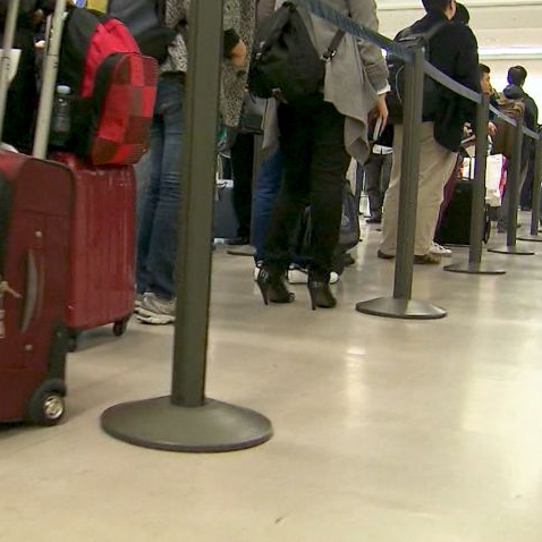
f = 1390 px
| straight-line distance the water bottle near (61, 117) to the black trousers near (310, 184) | 1.31 metres |
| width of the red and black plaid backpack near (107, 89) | 0.24 metres |
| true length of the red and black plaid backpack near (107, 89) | 0.44 metres |
